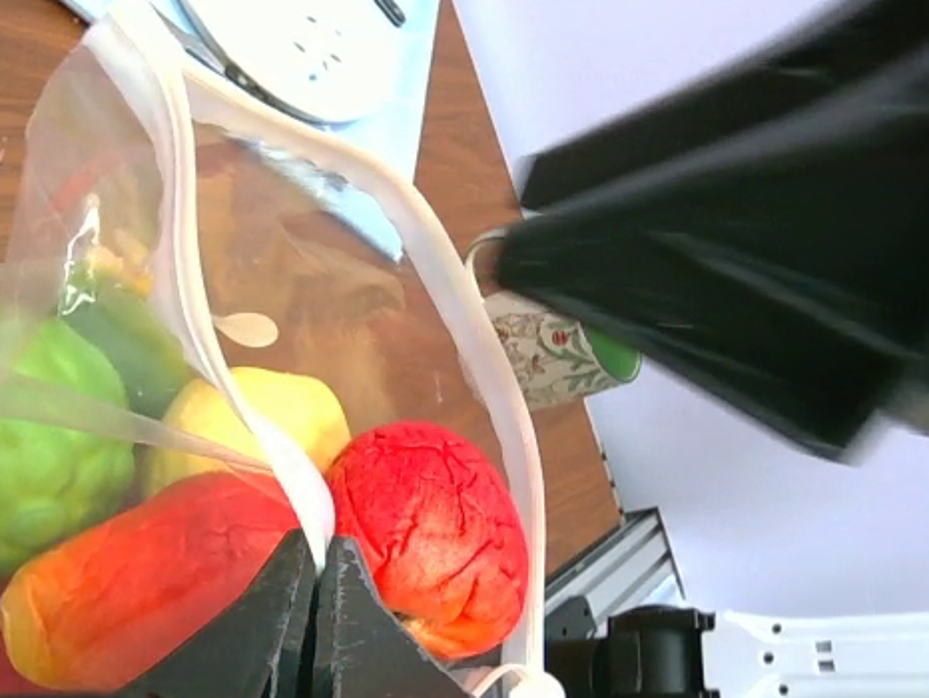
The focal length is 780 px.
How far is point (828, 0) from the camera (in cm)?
62.6
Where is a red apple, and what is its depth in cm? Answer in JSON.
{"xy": [421, 497], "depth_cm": 19.7}
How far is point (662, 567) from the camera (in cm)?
79.0
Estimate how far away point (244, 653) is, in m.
0.088
